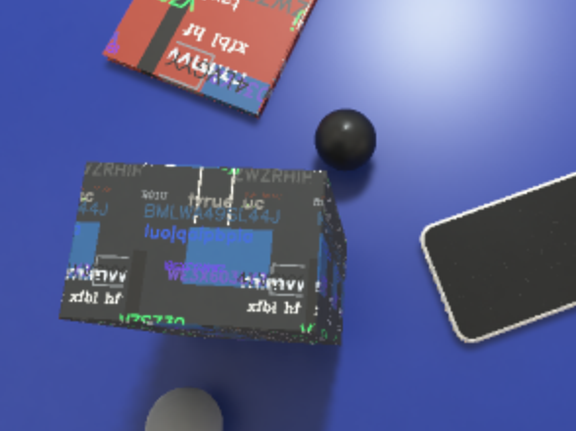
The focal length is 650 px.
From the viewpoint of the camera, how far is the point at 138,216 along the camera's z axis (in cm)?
26.7

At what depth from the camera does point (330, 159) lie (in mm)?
404

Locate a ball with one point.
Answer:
[345, 140]

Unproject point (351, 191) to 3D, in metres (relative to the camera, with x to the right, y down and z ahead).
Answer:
(0.042, -0.017, 0.427)

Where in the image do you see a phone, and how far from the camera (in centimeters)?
(555,245), 39.3 centimeters

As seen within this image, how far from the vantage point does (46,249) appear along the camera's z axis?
447 millimetres

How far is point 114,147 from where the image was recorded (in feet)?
1.499

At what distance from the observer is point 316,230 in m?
0.256

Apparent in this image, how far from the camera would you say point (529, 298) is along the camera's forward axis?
0.389m

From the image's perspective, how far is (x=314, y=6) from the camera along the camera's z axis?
1.509 ft

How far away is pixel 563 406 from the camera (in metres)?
0.382

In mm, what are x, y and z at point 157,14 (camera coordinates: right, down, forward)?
(-92, -144, 465)
